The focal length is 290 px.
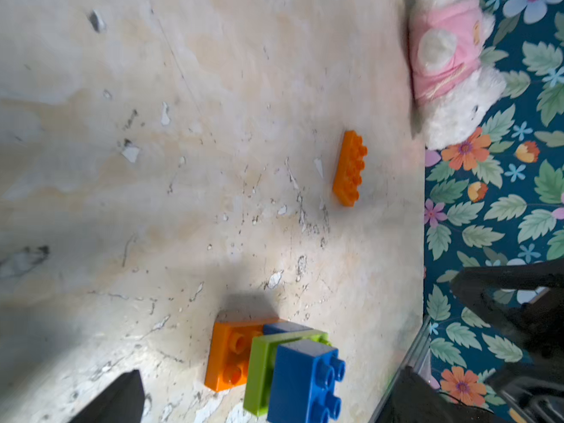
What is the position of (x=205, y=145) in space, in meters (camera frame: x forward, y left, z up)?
(0.151, 0.041, 0.032)

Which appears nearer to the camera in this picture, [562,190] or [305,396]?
[305,396]

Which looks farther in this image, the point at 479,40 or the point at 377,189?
the point at 479,40

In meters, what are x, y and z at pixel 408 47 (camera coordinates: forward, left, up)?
(0.484, -0.205, 0.249)

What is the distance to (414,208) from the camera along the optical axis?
551 millimetres

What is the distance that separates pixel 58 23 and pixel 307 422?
0.171m

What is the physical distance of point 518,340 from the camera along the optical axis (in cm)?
17.0

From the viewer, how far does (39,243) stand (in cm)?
9.4

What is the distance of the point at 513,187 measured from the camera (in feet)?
1.996

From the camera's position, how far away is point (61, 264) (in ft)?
0.326

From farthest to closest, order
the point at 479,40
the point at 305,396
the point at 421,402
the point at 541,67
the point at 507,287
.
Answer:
1. the point at 541,67
2. the point at 479,40
3. the point at 507,287
4. the point at 305,396
5. the point at 421,402

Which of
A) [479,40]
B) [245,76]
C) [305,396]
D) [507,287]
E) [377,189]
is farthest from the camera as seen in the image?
[479,40]

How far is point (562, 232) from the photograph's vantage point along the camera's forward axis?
1.882 ft

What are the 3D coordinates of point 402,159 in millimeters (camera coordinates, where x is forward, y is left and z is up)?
(472, -193, 78)

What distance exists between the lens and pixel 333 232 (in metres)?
0.275

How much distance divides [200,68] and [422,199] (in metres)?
0.574

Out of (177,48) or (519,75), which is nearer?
(177,48)

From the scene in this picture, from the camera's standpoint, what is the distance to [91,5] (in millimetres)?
108

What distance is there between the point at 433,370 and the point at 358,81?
0.718 meters

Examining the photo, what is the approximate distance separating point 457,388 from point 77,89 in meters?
0.895

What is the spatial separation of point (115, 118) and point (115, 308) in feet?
0.236

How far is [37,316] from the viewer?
0.094 metres

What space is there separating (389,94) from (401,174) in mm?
124
